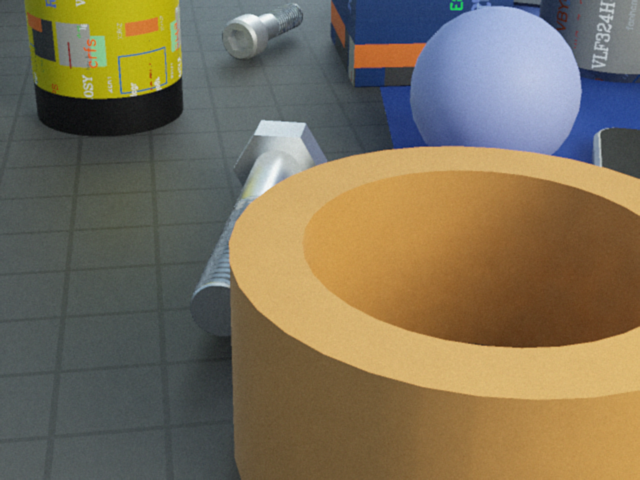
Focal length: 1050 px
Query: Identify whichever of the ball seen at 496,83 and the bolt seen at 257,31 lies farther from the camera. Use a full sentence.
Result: Between the ball seen at 496,83 and the bolt seen at 257,31, the greater distance from the camera belongs to the bolt.
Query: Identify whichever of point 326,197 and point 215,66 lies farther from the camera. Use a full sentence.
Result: Between point 326,197 and point 215,66, the greater distance from the camera belongs to point 215,66.
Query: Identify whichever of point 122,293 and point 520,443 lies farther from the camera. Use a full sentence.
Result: Between point 122,293 and point 520,443, the greater distance from the camera belongs to point 122,293.
